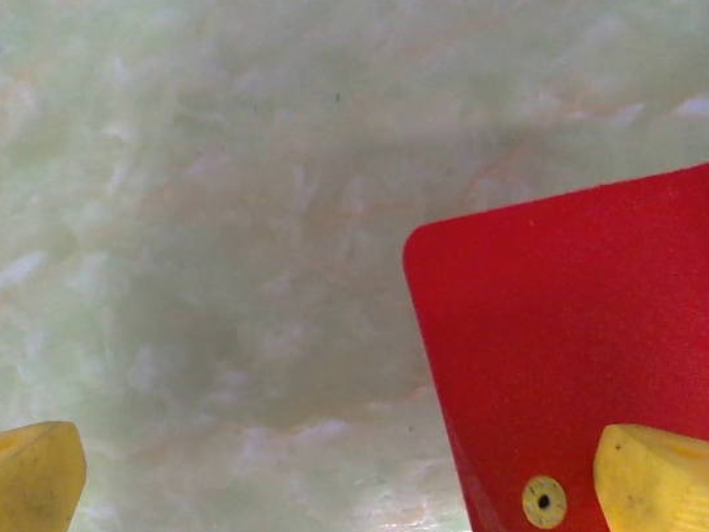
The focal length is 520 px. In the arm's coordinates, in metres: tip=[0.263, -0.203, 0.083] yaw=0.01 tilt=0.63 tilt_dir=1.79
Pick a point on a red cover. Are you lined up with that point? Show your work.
Red cover: pixel (636, 320)
Spot straight below the gripper: (370, 374)
Offset right in the image ≈ 0.055 m
Offset up in the image ≈ 0.018 m
Image right, in the arm's axes = (cos(yaw), sin(yaw)) = (cos(0.01), sin(0.01)) = (1.000, 0.010)
Image up, in the arm's axes = (-sin(yaw), cos(yaw)) = (-0.010, 1.000)
Move = offset right · image right + offset up · image up = 0.055 · (1.000, 0.010) + 0.018 · (-0.010, 1.000) = (0.055, 0.019) m
Target = tip + move = (0.263, -0.203) + (0.055, 0.019) = (0.318, -0.184) m
Distance to move = √(0.055² + 0.019²) = 0.058 m
Lined up (within 0.02 m)? 0.058 ≥ 0.02, so no
